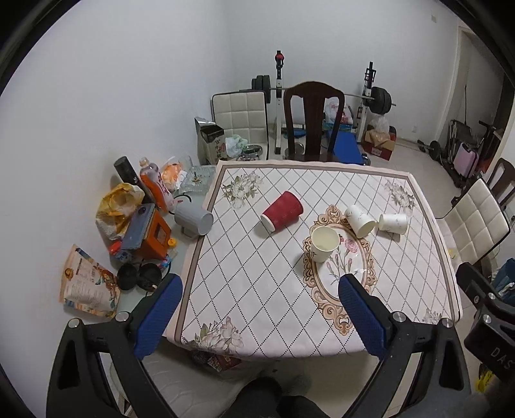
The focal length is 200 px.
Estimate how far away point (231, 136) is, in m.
1.366
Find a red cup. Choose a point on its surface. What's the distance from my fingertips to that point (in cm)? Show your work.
Where the fingertips would meet: at (258, 269), depth: about 13.1 cm
Red cup: at (286, 208), depth: about 56.2 cm
Ahead = object depth - fingertip depth = 56.2 - 13.1 = 43.1 cm
Right of the fingertips: about 8.2 cm
Down from the fingertips: about -6.2 cm
Distance = sqrt(ahead^2 + right^2 + down^2) = sqrt(43.1^2 + 8.2^2 + (-6.2)^2) = 44.3 cm
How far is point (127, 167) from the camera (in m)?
0.507
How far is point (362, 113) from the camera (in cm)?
183.0
